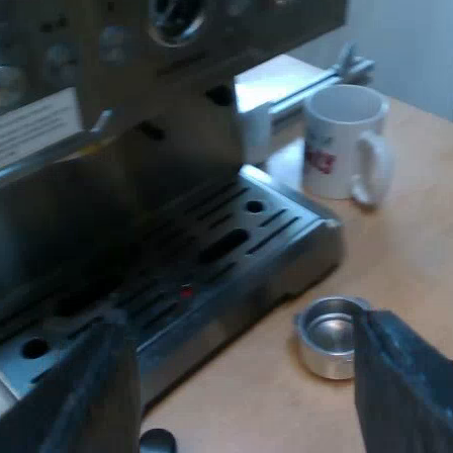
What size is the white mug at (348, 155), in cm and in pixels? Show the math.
Physical size ≈ 11.8 cm
Edges: (347, 198), (350, 85)
Size in the image = √((350 - 347)² + (198 - 85)²) = 113 px
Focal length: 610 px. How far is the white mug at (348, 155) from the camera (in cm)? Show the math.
Depth = focal length · physical size / size in the image = 610 · 11.8 / 113 = 63.7 cm
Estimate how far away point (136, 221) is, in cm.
53.7
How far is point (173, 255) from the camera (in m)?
0.51
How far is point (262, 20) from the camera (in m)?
0.37
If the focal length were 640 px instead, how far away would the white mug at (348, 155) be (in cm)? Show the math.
Depth = focal length · physical size / size in the image = 640 · 11.8 / 113 = 66.8 cm
